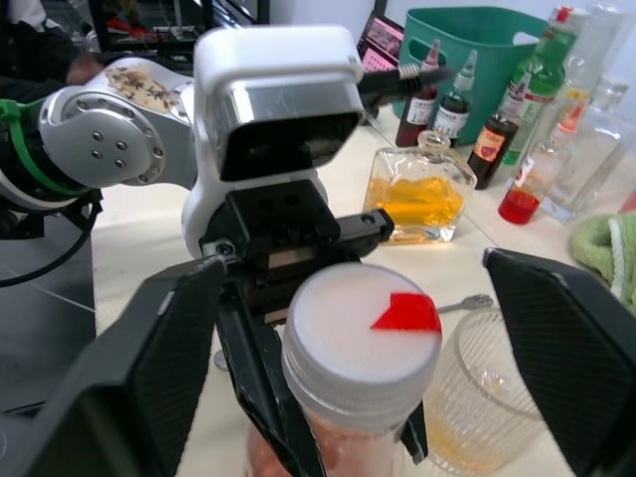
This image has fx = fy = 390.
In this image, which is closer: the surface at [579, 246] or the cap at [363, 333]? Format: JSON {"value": "cap at [363, 333]"}
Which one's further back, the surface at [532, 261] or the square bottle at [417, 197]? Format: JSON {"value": "square bottle at [417, 197]"}
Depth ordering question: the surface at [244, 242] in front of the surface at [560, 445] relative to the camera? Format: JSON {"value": false}
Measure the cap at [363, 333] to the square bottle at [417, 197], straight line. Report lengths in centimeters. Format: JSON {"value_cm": 30.8}
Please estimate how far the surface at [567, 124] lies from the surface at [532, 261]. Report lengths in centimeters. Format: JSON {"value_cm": 39.0}
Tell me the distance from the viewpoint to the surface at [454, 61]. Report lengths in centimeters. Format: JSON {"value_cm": 49.1}
